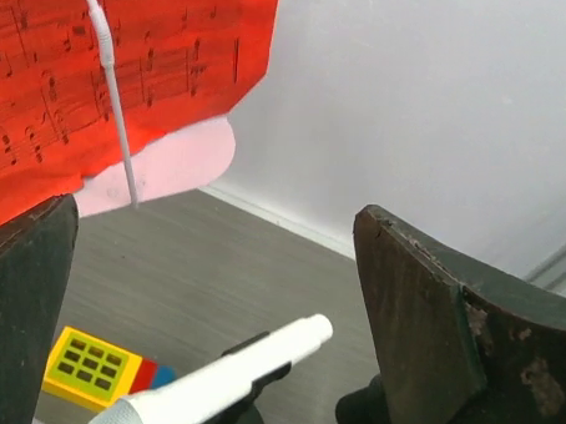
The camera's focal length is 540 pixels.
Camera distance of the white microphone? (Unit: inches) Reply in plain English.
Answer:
The camera is 14.1 in from the white microphone.
